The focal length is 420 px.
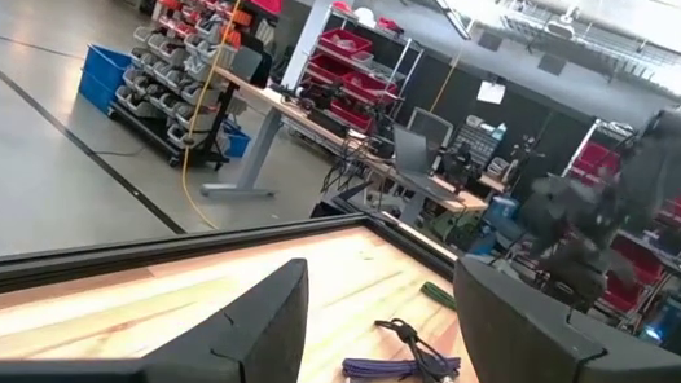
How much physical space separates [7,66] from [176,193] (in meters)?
1.978

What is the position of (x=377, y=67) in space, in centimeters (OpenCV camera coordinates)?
(44.8, -149.5, 514.0)

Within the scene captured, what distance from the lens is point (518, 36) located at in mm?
4828

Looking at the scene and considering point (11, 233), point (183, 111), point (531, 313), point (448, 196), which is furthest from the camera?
point (183, 111)

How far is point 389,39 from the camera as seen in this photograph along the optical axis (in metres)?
5.220

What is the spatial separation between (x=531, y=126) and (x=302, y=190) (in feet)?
8.507

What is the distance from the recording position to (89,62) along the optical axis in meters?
3.606

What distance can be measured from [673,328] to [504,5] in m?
3.658

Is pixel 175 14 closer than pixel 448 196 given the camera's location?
No

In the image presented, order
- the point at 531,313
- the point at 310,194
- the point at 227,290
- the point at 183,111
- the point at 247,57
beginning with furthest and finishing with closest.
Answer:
the point at 310,194
the point at 183,111
the point at 247,57
the point at 227,290
the point at 531,313

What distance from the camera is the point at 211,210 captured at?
276.1 centimetres

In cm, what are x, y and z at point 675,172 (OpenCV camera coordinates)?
(38.3, -2.1, 47.1)

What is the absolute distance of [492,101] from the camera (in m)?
4.728

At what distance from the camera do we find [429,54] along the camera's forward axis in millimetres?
5085

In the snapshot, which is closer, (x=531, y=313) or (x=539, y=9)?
(x=531, y=313)

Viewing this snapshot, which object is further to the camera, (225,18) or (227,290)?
(225,18)

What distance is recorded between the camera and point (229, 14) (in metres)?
2.872

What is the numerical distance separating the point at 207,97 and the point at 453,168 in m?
1.818

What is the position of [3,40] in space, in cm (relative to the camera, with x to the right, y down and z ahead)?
(-308.3, -137.6, 389.6)

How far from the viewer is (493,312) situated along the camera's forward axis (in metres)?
0.081

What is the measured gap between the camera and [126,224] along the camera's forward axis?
6.955 ft

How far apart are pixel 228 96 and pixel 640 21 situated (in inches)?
148.46

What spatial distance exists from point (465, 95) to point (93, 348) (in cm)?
499.0
